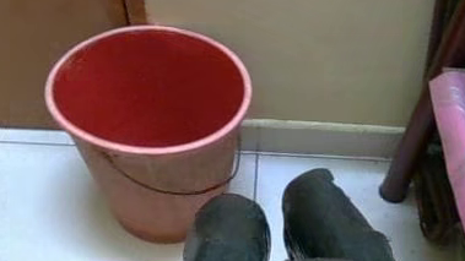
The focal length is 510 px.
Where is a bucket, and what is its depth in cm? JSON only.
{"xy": [151, 101], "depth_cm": 87.8}
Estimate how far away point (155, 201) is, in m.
0.761
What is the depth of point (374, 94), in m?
0.885
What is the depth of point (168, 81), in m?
0.848
